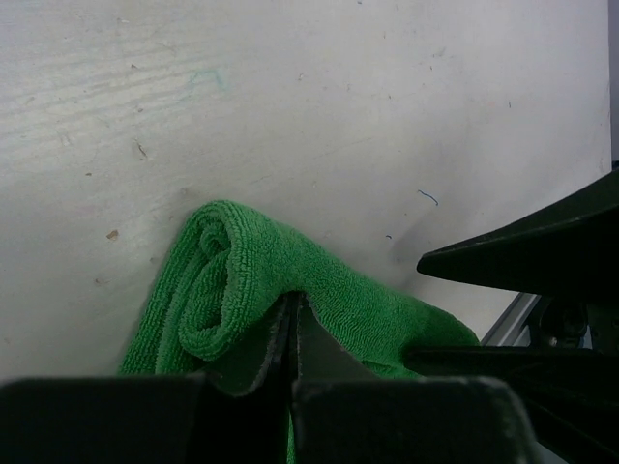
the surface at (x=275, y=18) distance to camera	16 cm
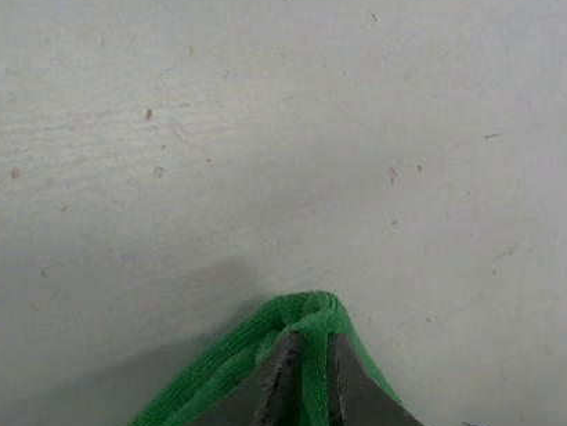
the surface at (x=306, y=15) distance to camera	21 cm
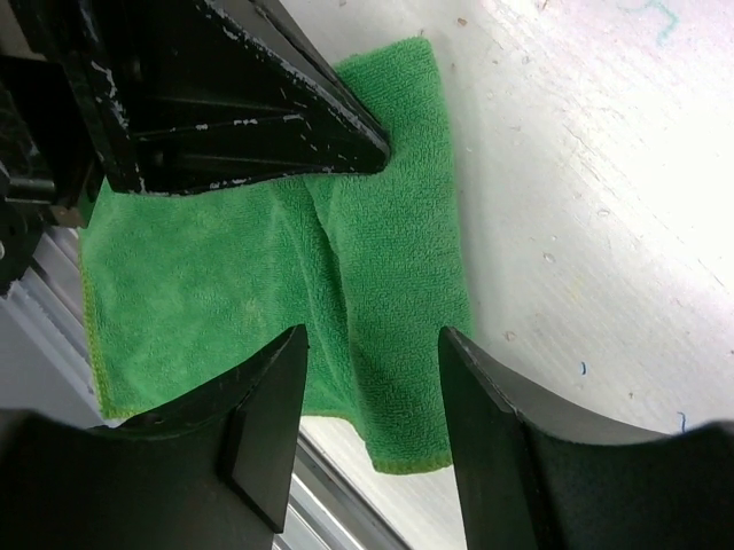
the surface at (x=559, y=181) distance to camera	17 cm
